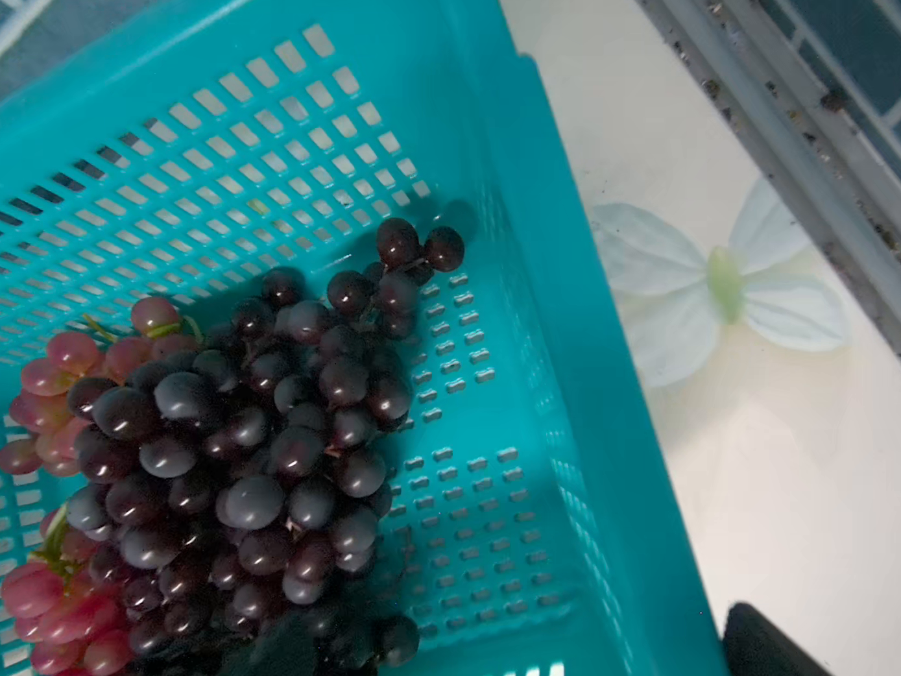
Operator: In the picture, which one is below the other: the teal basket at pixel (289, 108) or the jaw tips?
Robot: the jaw tips
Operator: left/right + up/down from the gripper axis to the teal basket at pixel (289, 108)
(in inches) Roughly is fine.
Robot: 3 inches left; 4 inches up
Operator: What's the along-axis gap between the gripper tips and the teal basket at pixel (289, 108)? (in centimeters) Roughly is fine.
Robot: about 12 centimeters
